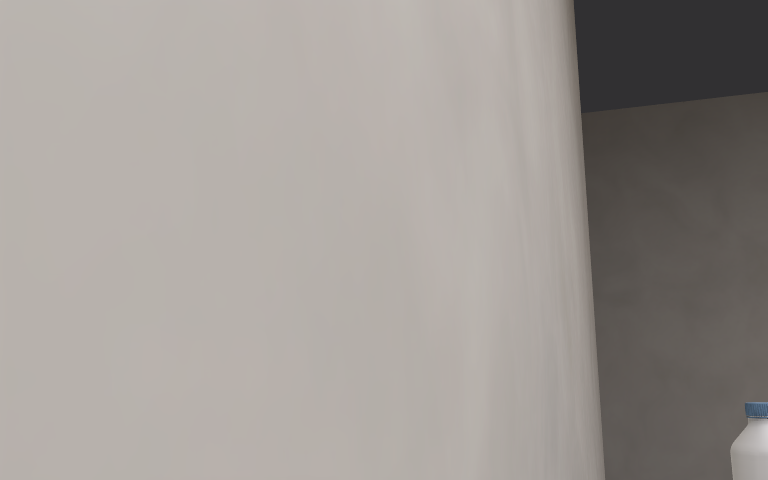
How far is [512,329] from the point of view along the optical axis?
0.639 metres

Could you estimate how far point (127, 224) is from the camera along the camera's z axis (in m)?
0.138

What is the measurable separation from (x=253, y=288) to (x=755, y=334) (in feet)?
16.723

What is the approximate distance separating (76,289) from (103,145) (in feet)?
0.089

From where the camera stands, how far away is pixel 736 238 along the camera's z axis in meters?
4.776

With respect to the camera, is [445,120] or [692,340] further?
[692,340]

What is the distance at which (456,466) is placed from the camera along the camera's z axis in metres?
0.392

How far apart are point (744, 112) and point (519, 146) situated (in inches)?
186.60

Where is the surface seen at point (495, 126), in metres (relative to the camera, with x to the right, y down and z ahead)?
(0.095, -0.097, 0.624)

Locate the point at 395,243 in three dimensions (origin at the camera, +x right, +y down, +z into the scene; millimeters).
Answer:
(5, 1, 310)

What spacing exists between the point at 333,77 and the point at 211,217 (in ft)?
0.328

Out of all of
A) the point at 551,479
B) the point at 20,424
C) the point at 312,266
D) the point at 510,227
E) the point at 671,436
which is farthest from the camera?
the point at 671,436

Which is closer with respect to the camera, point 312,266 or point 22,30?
point 22,30

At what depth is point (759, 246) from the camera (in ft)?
15.509

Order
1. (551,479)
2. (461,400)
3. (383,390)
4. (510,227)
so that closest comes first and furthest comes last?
1. (383,390)
2. (461,400)
3. (510,227)
4. (551,479)

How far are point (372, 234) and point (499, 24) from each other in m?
0.477

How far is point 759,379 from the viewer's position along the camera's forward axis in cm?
460.1

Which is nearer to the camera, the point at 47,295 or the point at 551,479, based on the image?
the point at 47,295

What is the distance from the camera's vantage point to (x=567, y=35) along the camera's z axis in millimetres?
2341

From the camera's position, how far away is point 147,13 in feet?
0.490

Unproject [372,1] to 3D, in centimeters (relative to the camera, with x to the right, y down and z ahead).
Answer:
(-0.5, -9.8, 30.2)

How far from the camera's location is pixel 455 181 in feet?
1.451

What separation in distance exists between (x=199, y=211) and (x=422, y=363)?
7.71 inches
